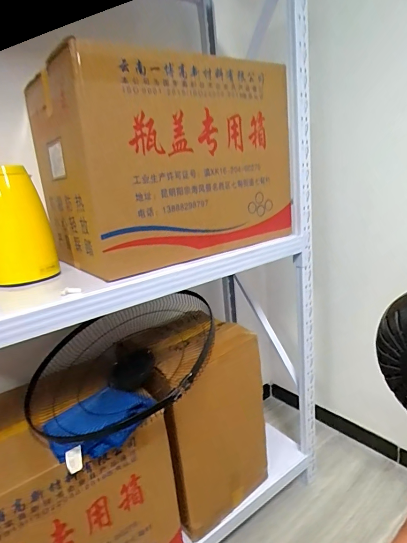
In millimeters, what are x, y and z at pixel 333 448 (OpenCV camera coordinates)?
(528, 721, 1476)

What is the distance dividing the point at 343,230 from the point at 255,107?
1051 millimetres

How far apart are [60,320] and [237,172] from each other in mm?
531

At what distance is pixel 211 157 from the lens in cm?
85.2

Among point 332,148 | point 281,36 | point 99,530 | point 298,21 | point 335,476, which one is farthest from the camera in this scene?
point 332,148

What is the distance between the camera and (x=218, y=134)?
2.753 feet

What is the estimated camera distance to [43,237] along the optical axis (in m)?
0.833

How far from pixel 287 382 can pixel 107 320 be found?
1.110 metres

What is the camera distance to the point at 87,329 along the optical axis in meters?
1.087

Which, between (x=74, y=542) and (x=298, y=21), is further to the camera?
(x=298, y=21)

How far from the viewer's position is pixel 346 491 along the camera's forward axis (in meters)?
1.289

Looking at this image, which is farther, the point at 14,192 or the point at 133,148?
the point at 14,192

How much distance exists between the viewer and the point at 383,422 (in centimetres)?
177.5

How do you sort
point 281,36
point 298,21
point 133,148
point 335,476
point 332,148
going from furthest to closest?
point 332,148 → point 335,476 → point 281,36 → point 298,21 → point 133,148

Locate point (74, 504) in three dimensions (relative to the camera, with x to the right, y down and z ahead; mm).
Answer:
(-271, 488, 759)

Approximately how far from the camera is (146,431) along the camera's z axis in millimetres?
845

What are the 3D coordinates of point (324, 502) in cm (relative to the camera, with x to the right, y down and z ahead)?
(42.8, 81.9, 128.4)

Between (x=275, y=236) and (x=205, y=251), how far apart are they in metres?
0.238

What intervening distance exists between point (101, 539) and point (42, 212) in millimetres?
745

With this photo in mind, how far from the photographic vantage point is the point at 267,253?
973 mm

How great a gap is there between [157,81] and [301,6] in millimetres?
488

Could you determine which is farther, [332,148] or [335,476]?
[332,148]

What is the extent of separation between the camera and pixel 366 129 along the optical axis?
61.14 inches
